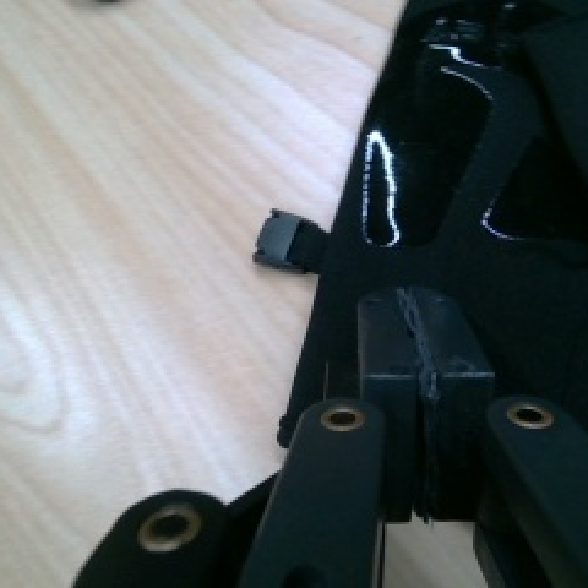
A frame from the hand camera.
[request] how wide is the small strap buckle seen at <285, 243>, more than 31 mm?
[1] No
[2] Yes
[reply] 1
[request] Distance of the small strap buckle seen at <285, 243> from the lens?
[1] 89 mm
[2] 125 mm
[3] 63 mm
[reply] 2
